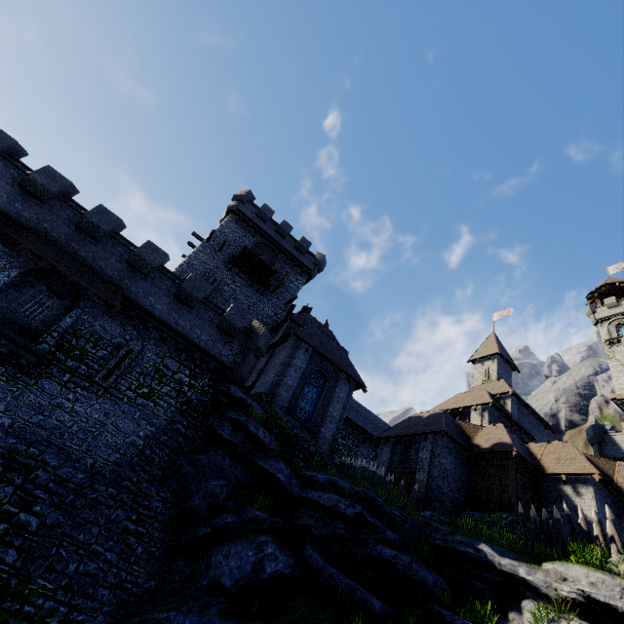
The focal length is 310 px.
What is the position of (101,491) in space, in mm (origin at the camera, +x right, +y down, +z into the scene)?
(-8913, 7630, 13234)

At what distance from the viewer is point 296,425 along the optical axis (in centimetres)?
1922

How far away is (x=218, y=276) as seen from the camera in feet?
87.5

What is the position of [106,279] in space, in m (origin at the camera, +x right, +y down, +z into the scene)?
(-10.76, -1.71, 16.36)

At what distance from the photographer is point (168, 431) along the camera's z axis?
612 inches

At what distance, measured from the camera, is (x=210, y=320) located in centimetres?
1869

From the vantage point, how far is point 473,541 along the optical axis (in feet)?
42.5

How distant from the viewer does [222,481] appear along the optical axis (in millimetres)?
14828

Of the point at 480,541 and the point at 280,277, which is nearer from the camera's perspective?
the point at 480,541

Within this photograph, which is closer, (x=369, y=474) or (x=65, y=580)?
(x=65, y=580)

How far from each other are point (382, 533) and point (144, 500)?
10.5 m

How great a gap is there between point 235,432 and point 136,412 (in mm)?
4852

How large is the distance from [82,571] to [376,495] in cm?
1222

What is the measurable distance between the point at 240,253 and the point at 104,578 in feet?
71.3

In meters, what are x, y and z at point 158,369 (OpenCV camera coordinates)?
(-8.12, 3.02, 16.50)

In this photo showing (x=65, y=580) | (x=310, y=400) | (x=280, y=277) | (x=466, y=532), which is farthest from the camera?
(x=280, y=277)

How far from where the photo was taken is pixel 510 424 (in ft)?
90.1

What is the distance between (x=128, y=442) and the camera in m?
14.6

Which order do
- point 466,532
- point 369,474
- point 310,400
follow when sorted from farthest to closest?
point 310,400 > point 369,474 > point 466,532

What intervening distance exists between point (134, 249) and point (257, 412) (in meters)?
11.7

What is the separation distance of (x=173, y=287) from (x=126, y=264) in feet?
8.64

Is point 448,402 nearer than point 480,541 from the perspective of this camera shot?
No

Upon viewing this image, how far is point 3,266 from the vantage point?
1456cm
